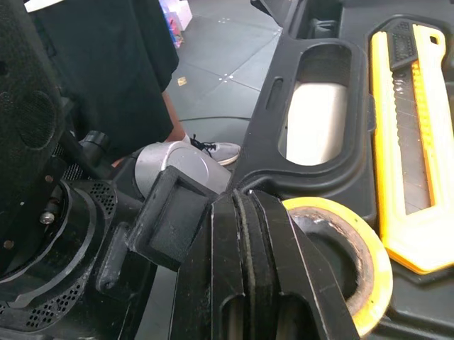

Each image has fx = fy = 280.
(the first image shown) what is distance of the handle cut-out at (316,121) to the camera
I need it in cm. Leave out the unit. 14.5
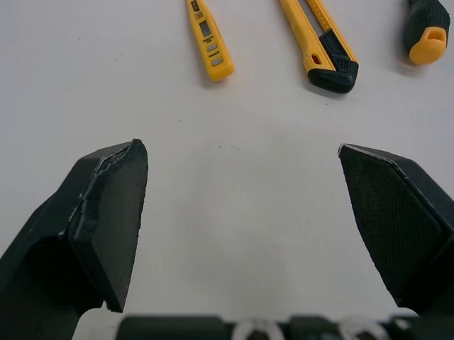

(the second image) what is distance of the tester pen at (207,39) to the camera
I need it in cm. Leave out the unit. 20.1
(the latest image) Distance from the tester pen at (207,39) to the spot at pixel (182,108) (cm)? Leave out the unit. 6.1
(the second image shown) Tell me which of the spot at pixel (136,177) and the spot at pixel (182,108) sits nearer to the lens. spot at pixel (136,177)
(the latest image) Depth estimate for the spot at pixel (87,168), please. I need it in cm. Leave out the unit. 6.6
